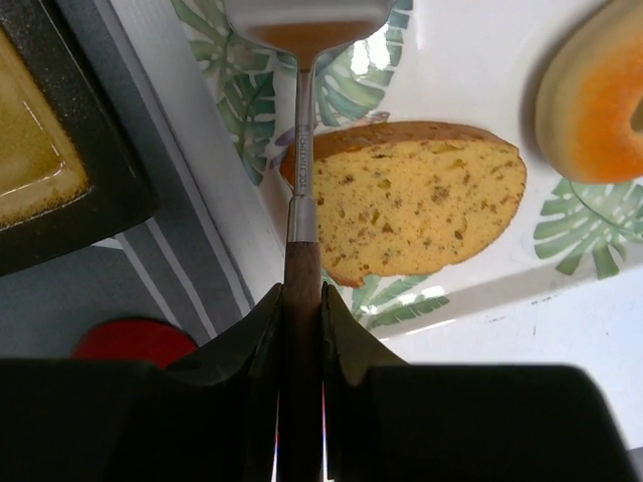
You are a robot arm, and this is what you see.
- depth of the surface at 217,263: 23.0 cm
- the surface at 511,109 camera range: 19.5 cm
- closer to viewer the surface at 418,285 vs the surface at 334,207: The surface at 334,207
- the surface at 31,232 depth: 18.8 cm
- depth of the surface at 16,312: 23.5 cm
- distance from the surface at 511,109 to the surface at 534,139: 2.3 cm
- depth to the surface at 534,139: 20.5 cm
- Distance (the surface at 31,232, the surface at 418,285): 21.9 cm
